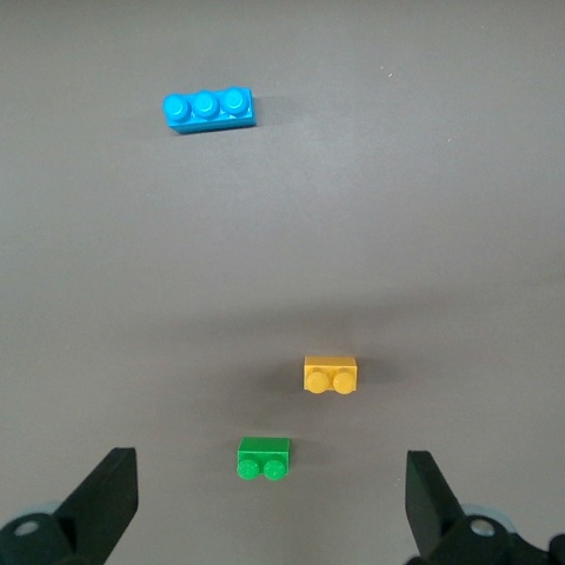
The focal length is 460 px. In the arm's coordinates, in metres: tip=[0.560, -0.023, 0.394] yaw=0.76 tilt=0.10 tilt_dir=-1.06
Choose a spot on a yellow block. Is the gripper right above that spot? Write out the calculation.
Yellow block: pixel (331, 374)
Where the gripper would land: (302, 279)
Gap right in the image ~ 0.034 m
Gap up in the image ~ -0.109 m
Image right, in the arm's axes = (cos(yaw), sin(yaw)) = (cos(0.76), sin(0.76)) = (0.725, 0.689)
Image up, in the arm's axes = (-sin(yaw), cos(yaw)) = (-0.689, 0.725)
Move = gap right * image right + gap up * image up = 0.034 * (0.725, 0.689) + (-0.109) * (-0.689, 0.725) = (0.100, -0.056) m
New position = tip + move = (0.560, -0.023) + (0.100, -0.056) = (0.660, -0.079) m
Length of the move = sqrt(0.100**2 + (-0.056)**2) = 0.115 m
Lined up (within 0.02 m)? 0.115 >= 0.02, so no
